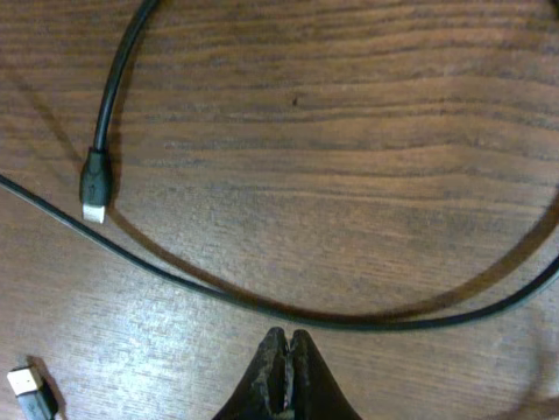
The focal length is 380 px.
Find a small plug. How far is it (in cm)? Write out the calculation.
Position in the image: (97, 176)
Opposite edges: (80, 184), (112, 184)
Size in pixels = 112 − 80 = 32 px
True size ≈ 1.1 cm
Depth = focal length × true size ÷ size in pixels = 380 × 1.1 ÷ 32 = 13.1 cm
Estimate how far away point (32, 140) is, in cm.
14.8
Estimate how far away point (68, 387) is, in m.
0.191
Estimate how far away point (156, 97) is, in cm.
12.5
